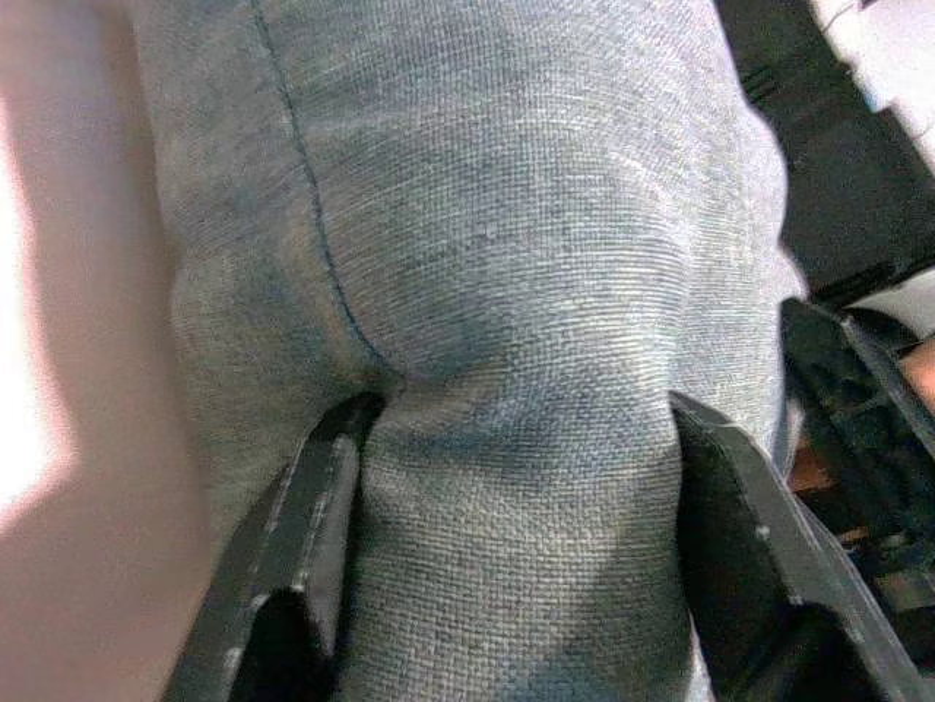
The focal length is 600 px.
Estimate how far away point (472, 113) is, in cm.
8.4
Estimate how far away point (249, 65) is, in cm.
10.4
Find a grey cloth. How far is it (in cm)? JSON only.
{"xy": [494, 215], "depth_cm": 8.1}
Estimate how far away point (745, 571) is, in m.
0.07
